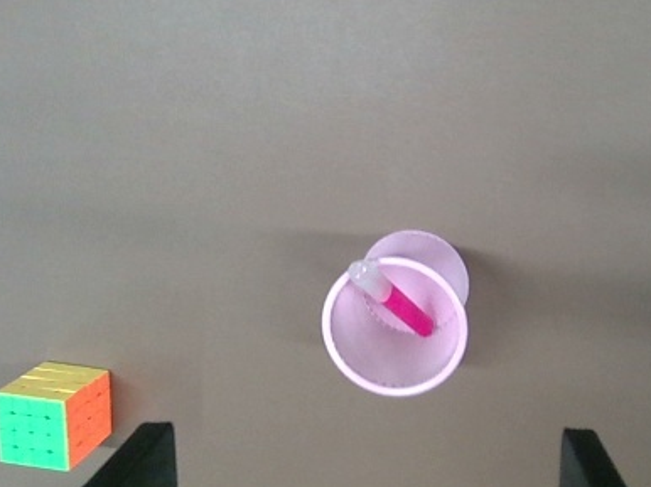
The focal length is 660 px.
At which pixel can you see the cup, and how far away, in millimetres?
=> (439, 356), 431 mm
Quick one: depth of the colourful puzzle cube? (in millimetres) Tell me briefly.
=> The range from the camera to the colourful puzzle cube is 533 mm.
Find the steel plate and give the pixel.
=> No steel plate in view, so I can't say.
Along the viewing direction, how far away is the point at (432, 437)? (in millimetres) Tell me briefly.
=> Seen from the camera, the point at (432, 437) lies at a depth of 518 mm.
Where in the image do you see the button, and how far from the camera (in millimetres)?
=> I can't spot any button.
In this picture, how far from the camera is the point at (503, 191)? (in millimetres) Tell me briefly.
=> Measured from the camera, the point at (503, 191) is 460 mm away.
